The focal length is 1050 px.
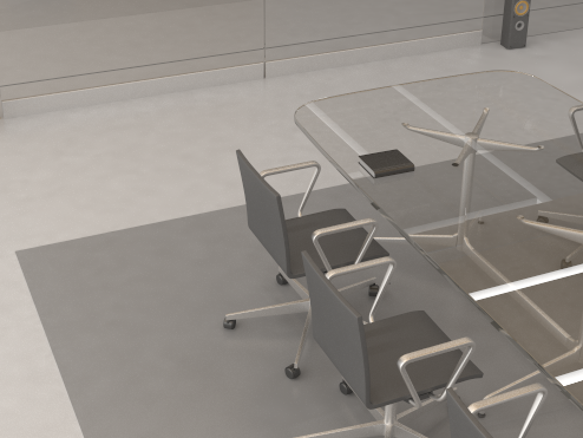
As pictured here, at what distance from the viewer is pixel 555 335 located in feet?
10.8

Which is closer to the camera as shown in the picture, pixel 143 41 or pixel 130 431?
pixel 130 431

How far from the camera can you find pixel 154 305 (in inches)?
185

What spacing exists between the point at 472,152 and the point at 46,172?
253cm

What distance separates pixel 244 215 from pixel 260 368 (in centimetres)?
125

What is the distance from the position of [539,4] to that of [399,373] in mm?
4786

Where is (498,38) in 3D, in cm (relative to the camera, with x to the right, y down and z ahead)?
(153, -134, 764)

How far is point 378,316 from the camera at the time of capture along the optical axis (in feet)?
15.2

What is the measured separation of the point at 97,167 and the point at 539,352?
130 inches

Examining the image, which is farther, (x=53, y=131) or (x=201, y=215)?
(x=53, y=131)

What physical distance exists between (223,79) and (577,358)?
412 centimetres

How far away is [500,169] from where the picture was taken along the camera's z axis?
4.28 meters

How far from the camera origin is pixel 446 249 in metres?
3.74

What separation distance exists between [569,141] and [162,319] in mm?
1936

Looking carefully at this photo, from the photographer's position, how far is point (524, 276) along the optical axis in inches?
141

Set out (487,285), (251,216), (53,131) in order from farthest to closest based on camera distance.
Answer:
(53,131)
(251,216)
(487,285)

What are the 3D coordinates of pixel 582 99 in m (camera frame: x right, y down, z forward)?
(1.89, -0.77, 6.72)

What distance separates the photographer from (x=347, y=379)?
354cm

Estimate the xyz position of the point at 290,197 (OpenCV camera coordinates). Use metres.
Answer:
(0.00, -0.11, 5.55)

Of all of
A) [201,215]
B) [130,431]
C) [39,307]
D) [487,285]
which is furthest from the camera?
[201,215]

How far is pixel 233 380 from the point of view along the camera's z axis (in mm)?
4246

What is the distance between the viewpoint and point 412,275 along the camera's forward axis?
491cm

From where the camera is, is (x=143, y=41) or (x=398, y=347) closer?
(x=398, y=347)
